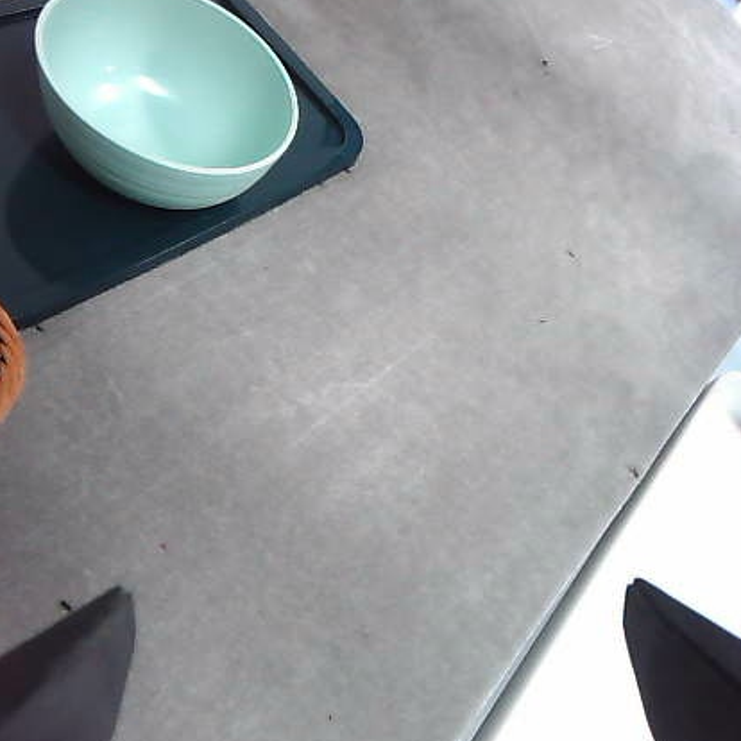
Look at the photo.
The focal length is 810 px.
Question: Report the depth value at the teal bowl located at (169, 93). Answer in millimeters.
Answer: 438mm

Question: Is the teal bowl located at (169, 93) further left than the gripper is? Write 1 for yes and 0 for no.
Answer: 1

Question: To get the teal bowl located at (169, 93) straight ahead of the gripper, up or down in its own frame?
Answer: up

